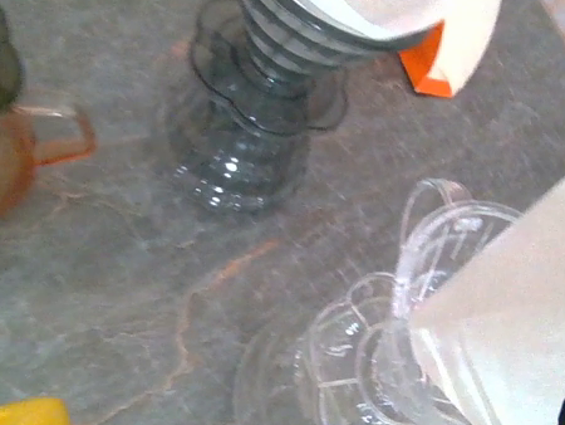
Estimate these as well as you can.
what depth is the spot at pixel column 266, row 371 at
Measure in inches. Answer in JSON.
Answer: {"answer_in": 11.9}
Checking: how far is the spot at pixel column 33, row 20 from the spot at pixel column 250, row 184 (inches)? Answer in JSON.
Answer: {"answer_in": 7.4}
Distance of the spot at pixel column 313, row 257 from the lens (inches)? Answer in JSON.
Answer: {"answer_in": 13.9}
